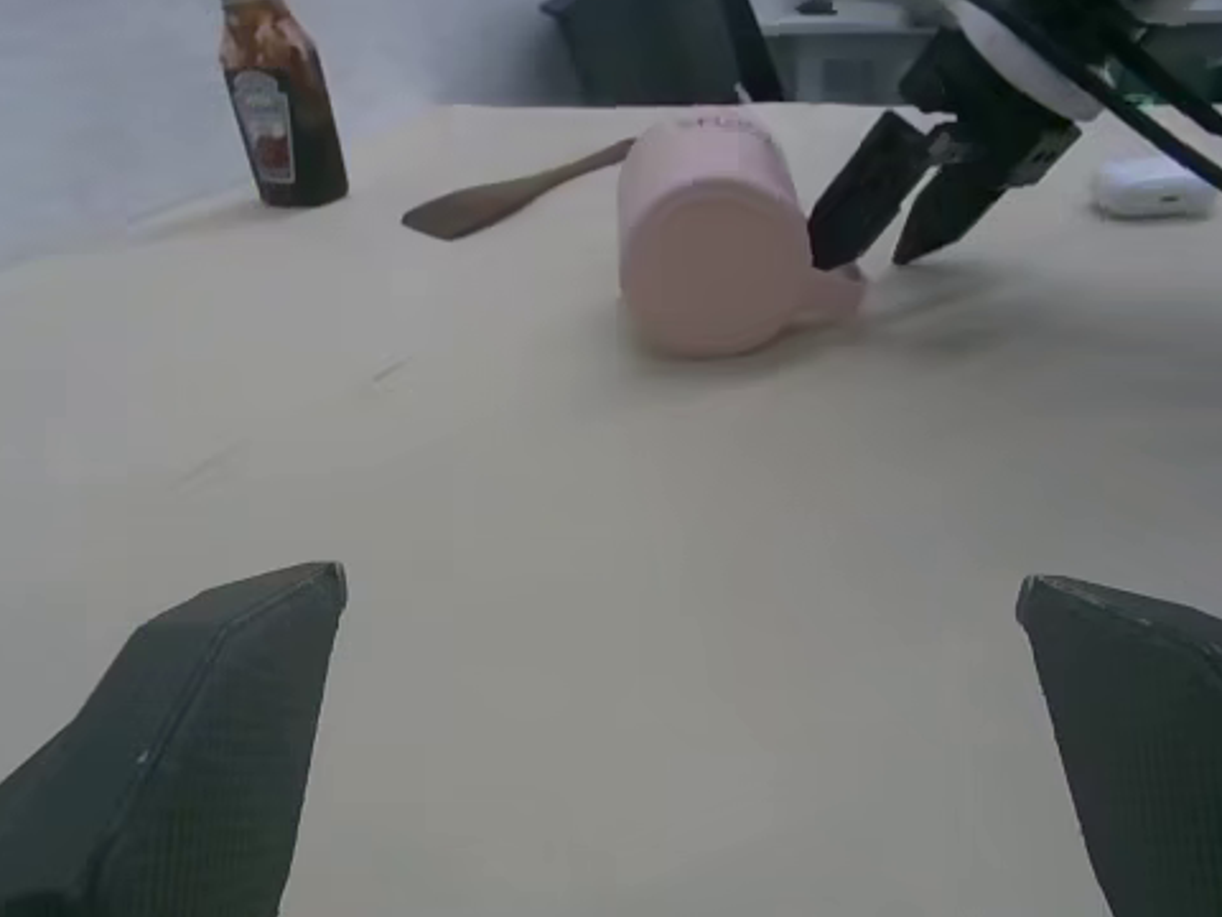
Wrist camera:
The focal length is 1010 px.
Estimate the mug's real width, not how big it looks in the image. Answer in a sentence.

My estimate is 72 mm.

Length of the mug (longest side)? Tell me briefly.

Estimated 102 mm.

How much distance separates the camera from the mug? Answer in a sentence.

It's 396 mm away.

